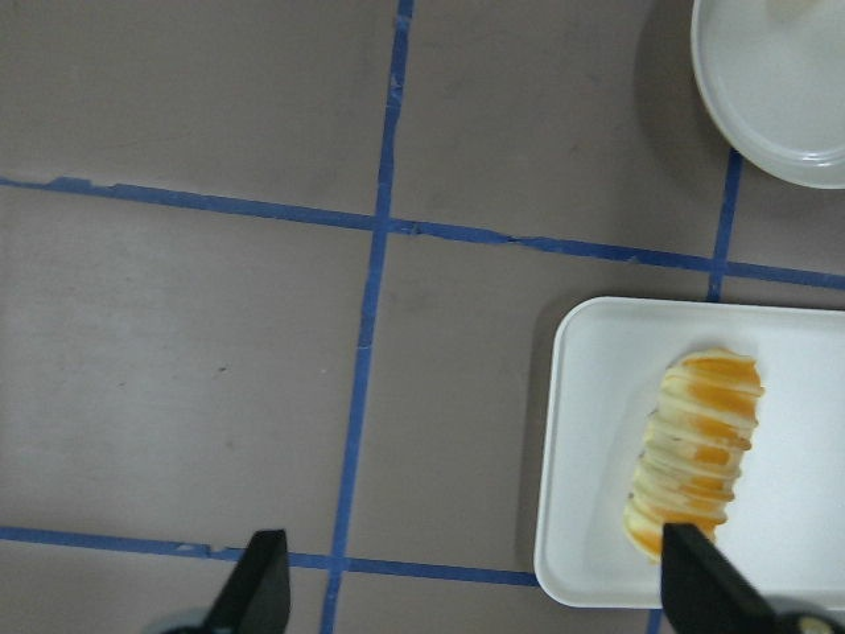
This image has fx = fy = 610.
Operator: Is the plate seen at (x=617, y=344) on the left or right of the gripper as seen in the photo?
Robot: right
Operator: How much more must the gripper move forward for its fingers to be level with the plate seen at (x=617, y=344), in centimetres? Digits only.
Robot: 27.3
